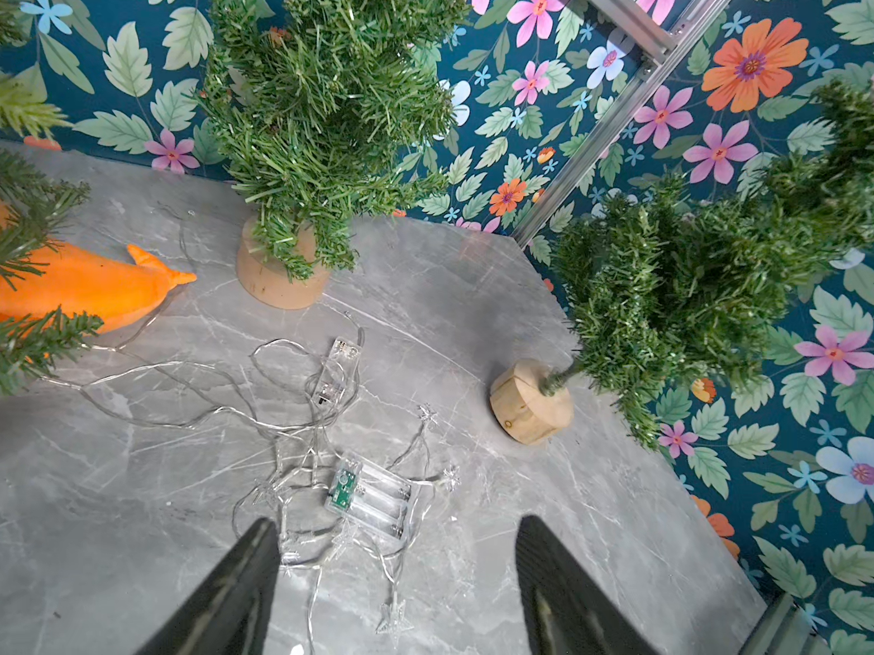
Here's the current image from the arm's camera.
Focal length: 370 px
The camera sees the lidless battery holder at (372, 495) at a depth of 14.0 inches.
